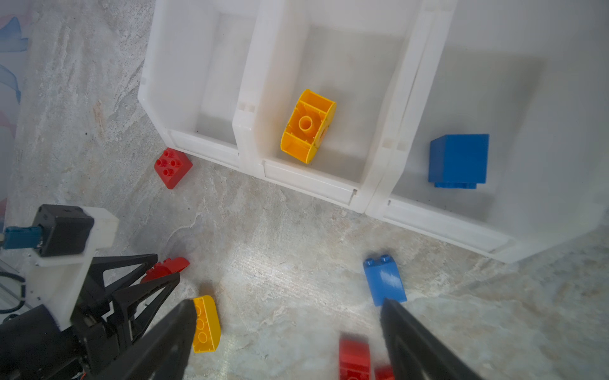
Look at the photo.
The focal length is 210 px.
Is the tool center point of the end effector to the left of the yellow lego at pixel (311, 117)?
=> Yes
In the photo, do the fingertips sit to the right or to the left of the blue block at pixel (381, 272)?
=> left
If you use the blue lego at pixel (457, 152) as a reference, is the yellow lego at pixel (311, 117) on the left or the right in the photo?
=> left
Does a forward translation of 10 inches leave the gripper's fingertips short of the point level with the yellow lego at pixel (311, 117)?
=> No
